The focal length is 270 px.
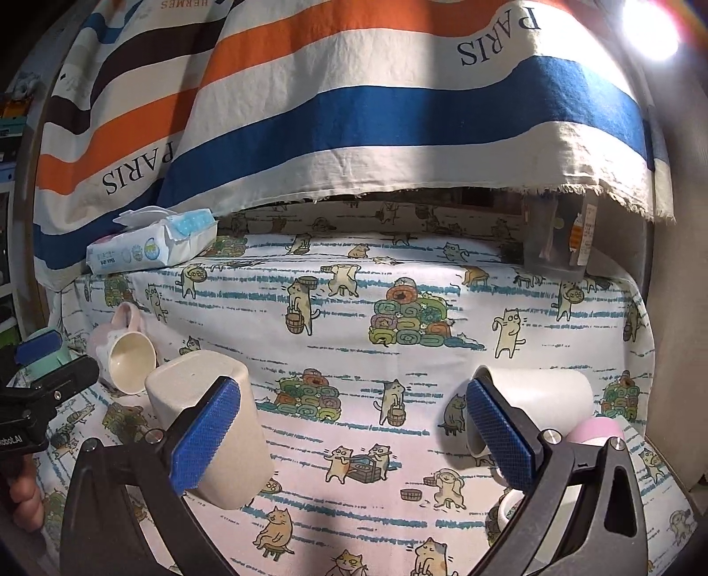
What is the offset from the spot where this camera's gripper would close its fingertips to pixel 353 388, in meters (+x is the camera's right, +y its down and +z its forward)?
(-0.002, 0.054, 0.135)

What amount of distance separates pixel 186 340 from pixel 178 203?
7.63 inches

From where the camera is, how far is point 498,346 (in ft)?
0.762

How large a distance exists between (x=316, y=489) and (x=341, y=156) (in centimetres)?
28.7

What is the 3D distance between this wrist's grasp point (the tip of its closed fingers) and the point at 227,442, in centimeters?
9.3

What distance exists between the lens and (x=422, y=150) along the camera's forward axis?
9.18 inches

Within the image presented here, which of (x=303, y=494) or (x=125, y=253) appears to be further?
(x=125, y=253)

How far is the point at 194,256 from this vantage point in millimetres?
308

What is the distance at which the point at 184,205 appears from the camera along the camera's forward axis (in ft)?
1.023

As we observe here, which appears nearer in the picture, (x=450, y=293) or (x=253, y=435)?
(x=253, y=435)

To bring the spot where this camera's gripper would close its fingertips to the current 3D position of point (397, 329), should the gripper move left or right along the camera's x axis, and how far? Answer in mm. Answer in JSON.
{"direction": "right", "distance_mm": 37}

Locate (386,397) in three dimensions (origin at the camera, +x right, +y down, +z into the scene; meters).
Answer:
(0.032, 0.100, 0.261)

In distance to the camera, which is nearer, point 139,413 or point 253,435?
point 253,435

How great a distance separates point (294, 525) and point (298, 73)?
41.1 centimetres

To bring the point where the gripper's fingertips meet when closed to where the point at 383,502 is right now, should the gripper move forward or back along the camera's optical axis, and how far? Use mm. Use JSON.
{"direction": "forward", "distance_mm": 30}

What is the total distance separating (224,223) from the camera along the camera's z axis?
1.256ft

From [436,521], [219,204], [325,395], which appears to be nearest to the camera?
[436,521]

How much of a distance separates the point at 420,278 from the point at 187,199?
32.3cm

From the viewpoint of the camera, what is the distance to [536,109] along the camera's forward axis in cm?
13.6

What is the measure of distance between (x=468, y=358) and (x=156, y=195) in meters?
0.492

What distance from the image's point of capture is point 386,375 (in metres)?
0.255

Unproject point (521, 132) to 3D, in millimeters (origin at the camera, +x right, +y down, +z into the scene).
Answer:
(143, -142, 168)

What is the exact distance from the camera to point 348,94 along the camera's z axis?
0.668ft

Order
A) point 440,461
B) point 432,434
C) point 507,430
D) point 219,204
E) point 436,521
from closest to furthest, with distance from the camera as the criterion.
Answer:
point 507,430
point 436,521
point 440,461
point 432,434
point 219,204

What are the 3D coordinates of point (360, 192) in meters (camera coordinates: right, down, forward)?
(0.005, -0.100, 0.244)

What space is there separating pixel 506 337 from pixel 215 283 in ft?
0.959

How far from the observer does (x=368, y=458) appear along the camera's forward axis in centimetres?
20.6
